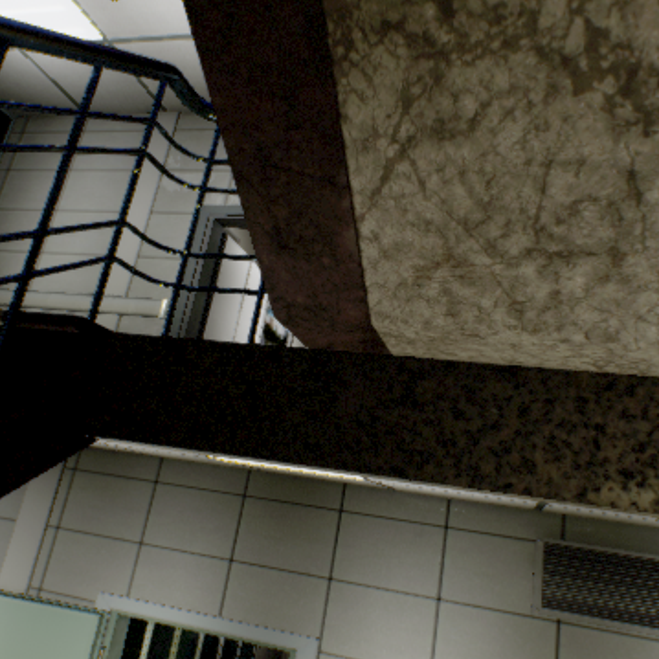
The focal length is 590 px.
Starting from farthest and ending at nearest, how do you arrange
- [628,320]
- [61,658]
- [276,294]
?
[61,658] → [276,294] → [628,320]

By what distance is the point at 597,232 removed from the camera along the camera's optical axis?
98 cm

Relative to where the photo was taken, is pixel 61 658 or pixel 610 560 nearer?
pixel 610 560

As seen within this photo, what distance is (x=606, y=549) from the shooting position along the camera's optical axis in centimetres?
389

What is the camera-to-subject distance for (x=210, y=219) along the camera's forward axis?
228 inches

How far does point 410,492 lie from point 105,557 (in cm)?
258

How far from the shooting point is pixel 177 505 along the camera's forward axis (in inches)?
195

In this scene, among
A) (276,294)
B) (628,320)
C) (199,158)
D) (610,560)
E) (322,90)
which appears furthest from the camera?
(610,560)

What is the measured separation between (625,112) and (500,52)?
0.21 metres

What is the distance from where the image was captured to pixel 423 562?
424cm

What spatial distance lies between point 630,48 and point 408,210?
1.40 ft

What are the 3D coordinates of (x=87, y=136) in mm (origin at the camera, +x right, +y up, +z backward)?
(-2608, 2107, -6630)

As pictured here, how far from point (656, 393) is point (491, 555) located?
3228 mm

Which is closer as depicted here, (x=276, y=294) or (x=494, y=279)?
(x=494, y=279)

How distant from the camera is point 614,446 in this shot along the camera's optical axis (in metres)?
1.27

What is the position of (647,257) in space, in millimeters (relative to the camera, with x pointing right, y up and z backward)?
(555, 124, -978)

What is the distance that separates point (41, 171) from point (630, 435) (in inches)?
270

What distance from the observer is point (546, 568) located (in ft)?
13.0

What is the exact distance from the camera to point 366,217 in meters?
1.10

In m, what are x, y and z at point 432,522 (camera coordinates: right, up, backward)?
(0.78, -1.43, -4.31)

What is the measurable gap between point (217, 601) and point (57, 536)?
1.58 meters

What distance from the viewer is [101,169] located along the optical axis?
252 inches

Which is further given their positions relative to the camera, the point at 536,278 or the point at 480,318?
the point at 480,318
